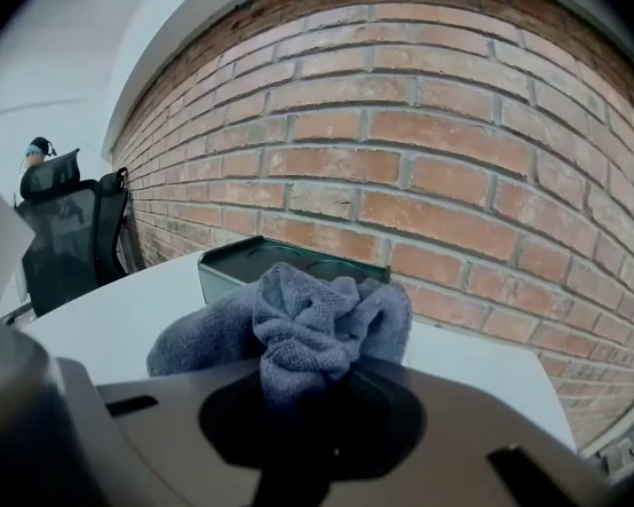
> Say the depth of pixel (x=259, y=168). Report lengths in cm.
30.5
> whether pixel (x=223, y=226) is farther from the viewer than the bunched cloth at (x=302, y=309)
yes
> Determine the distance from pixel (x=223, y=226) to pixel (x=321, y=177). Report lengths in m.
0.270
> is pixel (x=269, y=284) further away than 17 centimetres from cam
no
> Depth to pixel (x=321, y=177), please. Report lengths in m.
0.260
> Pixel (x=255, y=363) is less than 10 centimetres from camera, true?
yes
